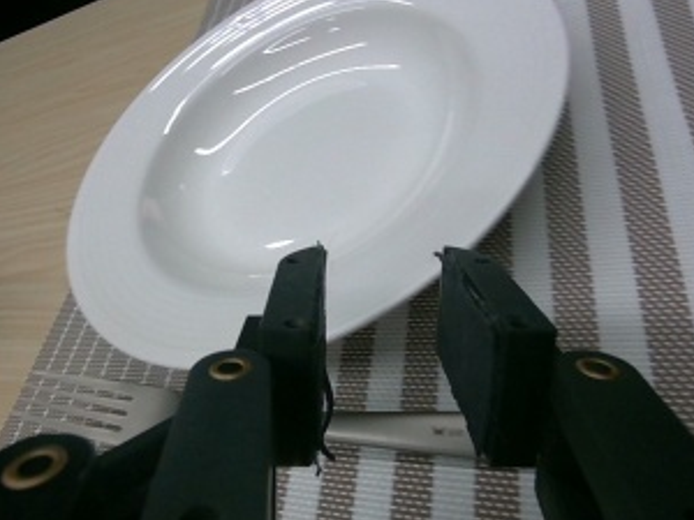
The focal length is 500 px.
Quick one: the spot at pixel 10,290 or the spot at pixel 505,313, which is farther out from the camera?
Answer:
the spot at pixel 10,290
does the camera sit more than 30 cm from the spot at pixel 503,149
Answer:
no
Let me know how far beyond the spot at pixel 232,377 the spot at pixel 334,45 sits along the viewing direction. (Unit: cm)
Answer:
about 18.0 cm
Is the spot at pixel 641,347 at less than 30 cm from the camera?
Answer:
yes
please estimate depth for the spot at pixel 683,5
(Unit: cm)
Answer:
about 19.3 cm
dist the spot at pixel 10,290 to the spot at pixel 641,347? (Unit: cm)
Answer:
about 30.9 cm
